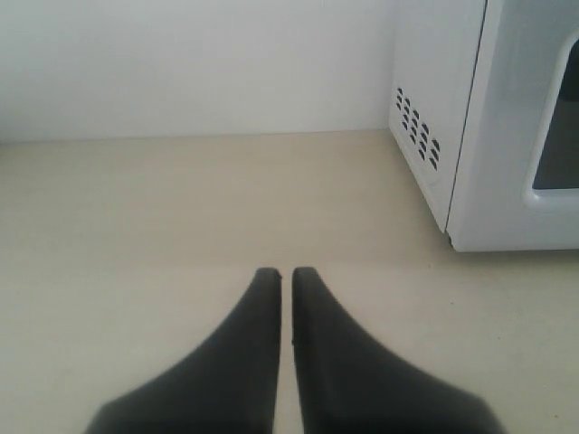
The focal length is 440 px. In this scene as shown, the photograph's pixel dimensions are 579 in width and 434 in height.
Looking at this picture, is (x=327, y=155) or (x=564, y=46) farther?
(x=327, y=155)

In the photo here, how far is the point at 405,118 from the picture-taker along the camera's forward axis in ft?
1.763

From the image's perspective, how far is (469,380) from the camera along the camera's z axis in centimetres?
30.0

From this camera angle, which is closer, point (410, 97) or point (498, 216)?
point (498, 216)

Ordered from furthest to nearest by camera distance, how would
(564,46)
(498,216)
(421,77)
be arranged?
(421,77) > (498,216) > (564,46)

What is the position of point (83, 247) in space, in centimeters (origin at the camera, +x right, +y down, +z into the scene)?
(-20.6, 5.1, 45.3)

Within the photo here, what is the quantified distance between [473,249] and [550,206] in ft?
0.219

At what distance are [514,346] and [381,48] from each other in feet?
1.333

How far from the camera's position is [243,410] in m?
0.053

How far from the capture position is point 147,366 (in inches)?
12.95

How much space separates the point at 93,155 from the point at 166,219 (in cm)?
22.0

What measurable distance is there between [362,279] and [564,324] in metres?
0.153

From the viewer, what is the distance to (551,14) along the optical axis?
279 millimetres

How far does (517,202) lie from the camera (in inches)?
14.01

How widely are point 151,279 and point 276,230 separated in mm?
132

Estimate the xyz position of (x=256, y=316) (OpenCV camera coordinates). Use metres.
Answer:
(-0.006, 0.023, 0.086)

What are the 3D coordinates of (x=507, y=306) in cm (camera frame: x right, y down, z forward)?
(17.3, 8.5, 35.3)

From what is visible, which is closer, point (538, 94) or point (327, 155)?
point (538, 94)

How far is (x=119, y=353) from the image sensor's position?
0.339 m

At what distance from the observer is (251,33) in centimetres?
57.7

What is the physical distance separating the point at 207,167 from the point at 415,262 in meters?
0.305

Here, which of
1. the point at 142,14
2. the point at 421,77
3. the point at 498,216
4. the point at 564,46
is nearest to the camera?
the point at 564,46

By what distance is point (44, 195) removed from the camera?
1.796 ft
